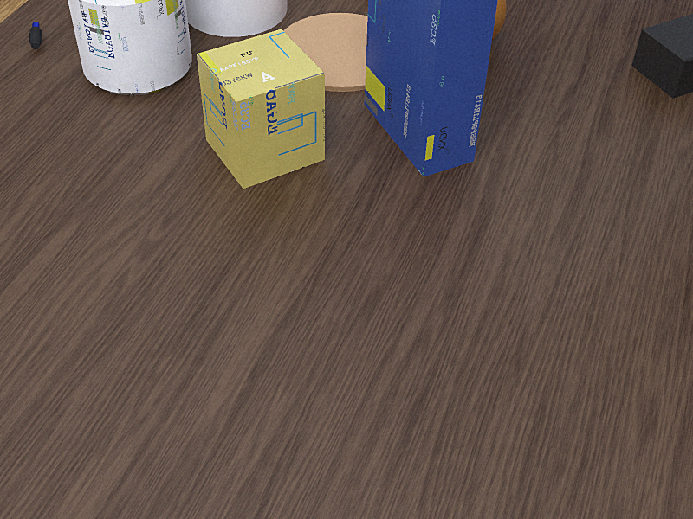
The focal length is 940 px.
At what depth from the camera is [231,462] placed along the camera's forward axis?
0.476 m

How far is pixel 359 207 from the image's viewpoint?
611 millimetres

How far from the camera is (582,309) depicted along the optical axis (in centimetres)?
55.2

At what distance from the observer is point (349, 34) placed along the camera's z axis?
0.746 metres

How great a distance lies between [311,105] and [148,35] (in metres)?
0.138

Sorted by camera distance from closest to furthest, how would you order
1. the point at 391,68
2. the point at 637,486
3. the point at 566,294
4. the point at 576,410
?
1. the point at 637,486
2. the point at 576,410
3. the point at 566,294
4. the point at 391,68

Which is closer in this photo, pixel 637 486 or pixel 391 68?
pixel 637 486

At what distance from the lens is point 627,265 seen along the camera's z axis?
578 mm

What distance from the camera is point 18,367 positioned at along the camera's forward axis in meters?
0.515

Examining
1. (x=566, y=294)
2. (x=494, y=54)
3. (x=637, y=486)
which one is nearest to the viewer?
(x=637, y=486)

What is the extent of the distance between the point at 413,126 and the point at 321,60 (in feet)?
0.440

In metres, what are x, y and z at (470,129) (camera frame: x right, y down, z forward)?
(0.082, -0.086, 0.621)

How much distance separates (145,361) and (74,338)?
0.045 metres

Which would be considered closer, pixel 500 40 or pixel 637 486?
pixel 637 486

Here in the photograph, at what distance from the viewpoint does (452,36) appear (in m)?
0.559

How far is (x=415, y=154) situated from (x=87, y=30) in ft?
0.799

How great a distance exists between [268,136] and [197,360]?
0.160 meters

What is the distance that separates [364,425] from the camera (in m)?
0.493

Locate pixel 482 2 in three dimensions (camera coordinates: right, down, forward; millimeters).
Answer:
(80, -151, 551)

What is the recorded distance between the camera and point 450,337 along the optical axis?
0.535m

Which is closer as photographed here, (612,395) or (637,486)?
(637,486)

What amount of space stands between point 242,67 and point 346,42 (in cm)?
16.5

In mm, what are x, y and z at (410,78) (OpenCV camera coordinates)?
(41, -117, 604)
